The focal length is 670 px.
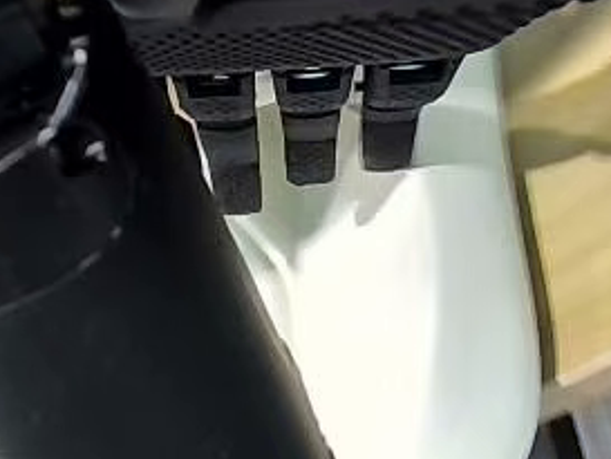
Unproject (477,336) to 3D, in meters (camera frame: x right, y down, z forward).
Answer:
(0.039, 0.024, 0.159)

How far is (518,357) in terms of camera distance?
16.0cm

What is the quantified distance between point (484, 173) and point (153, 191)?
113 mm

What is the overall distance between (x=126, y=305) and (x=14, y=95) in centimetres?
2.1

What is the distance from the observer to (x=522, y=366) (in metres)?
0.160

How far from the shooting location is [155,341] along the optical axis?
6.3 cm

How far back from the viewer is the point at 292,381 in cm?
7.9

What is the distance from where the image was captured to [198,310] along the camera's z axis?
0.065 m

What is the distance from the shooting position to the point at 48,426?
0.062 m

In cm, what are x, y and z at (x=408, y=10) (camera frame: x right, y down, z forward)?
(0.9, -2.0, 6.4)

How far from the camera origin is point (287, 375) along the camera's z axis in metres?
0.078

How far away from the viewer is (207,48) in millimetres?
70

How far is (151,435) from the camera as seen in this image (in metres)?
0.066

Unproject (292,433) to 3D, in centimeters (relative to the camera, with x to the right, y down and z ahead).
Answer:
(-0.2, 2.3, 7.7)

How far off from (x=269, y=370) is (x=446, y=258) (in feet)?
0.302
